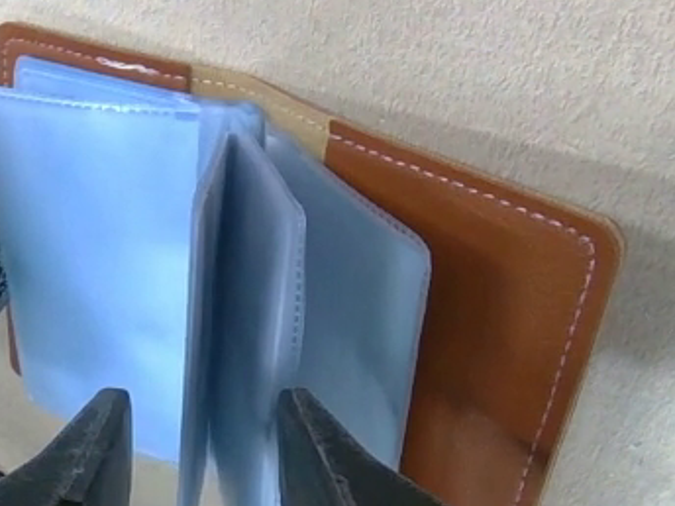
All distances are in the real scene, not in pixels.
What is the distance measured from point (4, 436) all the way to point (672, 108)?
0.718 ft

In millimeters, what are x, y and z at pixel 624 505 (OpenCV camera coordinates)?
(58, 52, 181)

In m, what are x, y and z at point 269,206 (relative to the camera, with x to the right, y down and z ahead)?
(-0.012, -0.008, 0.149)

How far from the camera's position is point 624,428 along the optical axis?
17.5 cm

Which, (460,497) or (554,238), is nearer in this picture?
(554,238)

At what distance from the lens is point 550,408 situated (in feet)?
0.587

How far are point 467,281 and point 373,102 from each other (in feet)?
0.132

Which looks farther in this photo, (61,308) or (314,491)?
(61,308)

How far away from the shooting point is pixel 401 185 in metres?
0.175

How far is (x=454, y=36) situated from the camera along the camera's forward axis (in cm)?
16.3

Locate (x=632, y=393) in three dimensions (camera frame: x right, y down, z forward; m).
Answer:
(0.056, 0.027, 0.172)

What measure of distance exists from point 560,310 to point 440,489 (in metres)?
0.052

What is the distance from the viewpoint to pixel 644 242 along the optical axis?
0.162 metres

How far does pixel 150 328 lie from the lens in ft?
0.637

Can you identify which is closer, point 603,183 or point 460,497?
point 603,183

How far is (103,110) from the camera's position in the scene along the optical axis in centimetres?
16.7

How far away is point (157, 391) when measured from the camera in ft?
0.660

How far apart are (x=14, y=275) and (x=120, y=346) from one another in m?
0.032

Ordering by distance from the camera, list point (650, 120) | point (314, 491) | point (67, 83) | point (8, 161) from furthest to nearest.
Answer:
point (67, 83), point (8, 161), point (650, 120), point (314, 491)

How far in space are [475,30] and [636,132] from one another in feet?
0.108

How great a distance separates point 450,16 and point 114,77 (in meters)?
0.080

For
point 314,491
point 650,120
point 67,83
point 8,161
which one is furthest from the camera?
point 67,83

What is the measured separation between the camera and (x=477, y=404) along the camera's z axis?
18.5 centimetres
